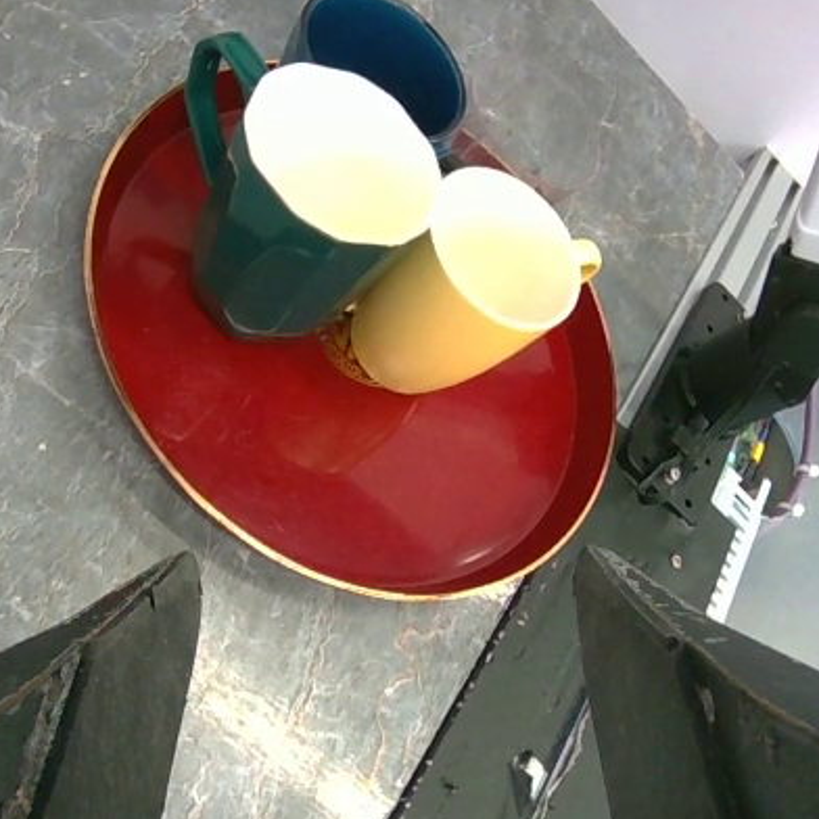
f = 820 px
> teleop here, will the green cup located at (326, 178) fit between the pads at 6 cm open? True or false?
false
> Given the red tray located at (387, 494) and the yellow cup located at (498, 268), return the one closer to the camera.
the yellow cup
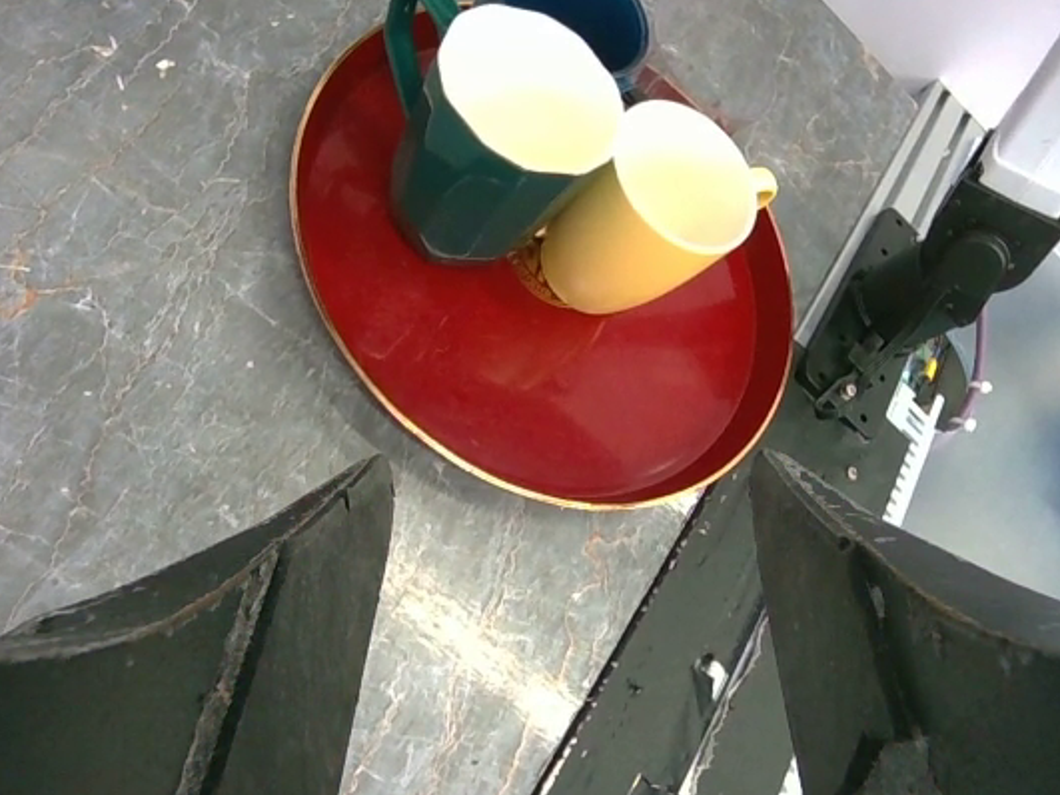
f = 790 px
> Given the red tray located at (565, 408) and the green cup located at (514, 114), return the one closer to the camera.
the green cup
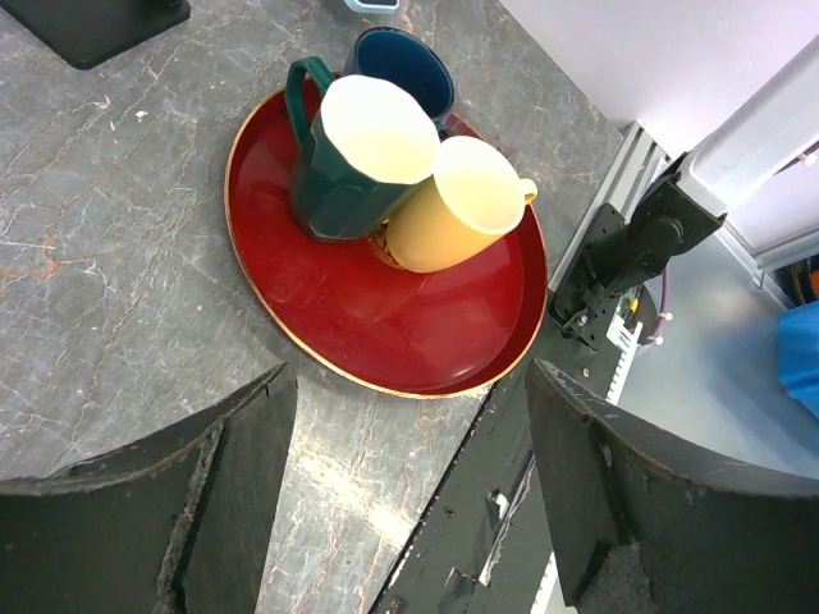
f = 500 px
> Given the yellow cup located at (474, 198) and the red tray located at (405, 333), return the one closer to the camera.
the yellow cup
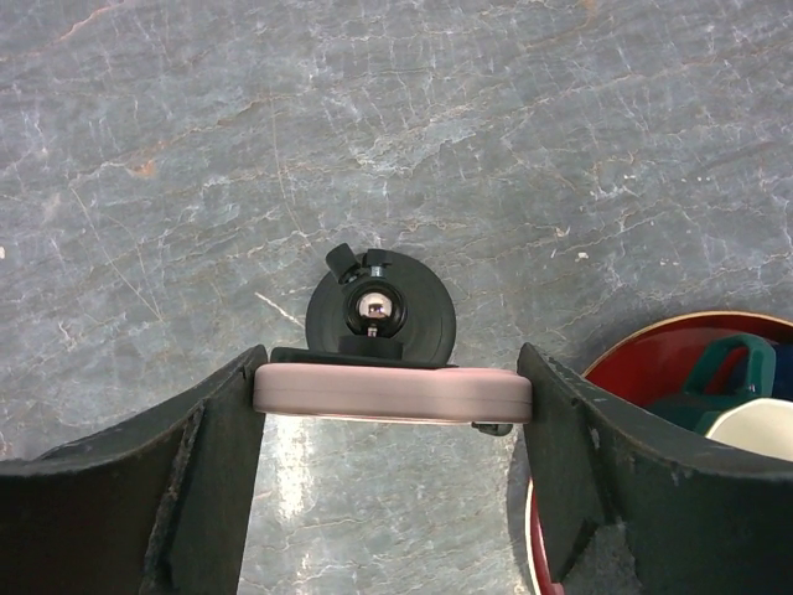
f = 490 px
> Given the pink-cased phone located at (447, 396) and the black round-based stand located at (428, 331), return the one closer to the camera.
the pink-cased phone
